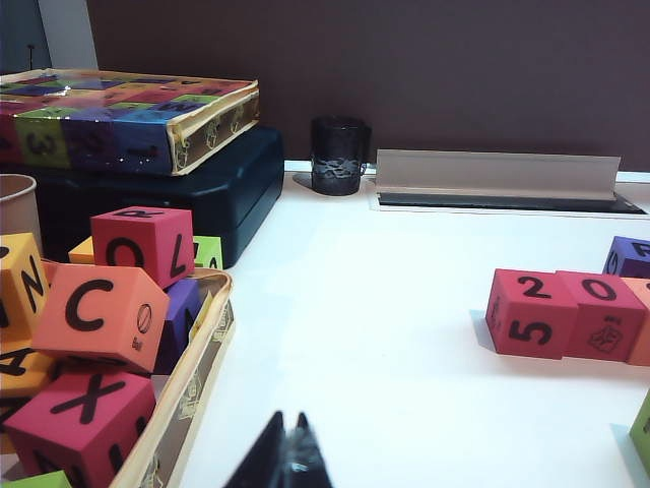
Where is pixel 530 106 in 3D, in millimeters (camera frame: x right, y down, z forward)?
(298, -210, 701)

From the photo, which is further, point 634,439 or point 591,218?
point 591,218

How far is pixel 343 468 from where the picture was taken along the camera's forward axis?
27.2 cm

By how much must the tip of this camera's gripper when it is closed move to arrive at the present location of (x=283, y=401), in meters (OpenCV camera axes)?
(-0.025, 0.069, 0.223)

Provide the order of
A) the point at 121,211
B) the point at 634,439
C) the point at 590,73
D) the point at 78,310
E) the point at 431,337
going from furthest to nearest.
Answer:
the point at 590,73 > the point at 431,337 > the point at 121,211 > the point at 634,439 > the point at 78,310

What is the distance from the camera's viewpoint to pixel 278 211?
0.615m

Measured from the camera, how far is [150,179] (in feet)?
1.447

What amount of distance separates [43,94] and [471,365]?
55.6 cm

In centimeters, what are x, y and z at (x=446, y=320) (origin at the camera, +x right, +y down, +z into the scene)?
(9.9, 6.7, 40.7)

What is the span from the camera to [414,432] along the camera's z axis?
29.7cm

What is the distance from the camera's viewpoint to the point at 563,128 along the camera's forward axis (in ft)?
2.350

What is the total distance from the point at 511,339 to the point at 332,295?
0.528ft

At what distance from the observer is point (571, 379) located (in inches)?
13.61

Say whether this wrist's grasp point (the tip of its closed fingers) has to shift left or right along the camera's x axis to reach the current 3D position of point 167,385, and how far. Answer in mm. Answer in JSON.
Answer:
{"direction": "left", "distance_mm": 86}

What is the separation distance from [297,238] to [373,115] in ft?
0.908

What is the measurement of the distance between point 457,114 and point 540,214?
0.651 ft

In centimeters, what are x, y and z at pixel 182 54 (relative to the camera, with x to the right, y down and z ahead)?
(-22.2, -28.0, 68.0)

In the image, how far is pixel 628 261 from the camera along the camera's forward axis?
41.7 cm

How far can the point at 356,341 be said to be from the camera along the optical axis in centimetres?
37.8

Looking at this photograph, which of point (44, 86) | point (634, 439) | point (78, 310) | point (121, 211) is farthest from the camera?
point (44, 86)

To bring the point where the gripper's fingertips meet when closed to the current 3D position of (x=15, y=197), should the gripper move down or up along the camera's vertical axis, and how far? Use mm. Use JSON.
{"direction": "up", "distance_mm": 78}

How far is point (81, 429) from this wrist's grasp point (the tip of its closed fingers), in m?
0.182

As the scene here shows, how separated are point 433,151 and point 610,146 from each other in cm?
28.5

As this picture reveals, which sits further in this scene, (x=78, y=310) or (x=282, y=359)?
(x=282, y=359)

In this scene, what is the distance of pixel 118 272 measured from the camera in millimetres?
272

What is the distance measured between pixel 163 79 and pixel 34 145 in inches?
9.66

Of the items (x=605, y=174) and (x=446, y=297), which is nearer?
(x=446, y=297)
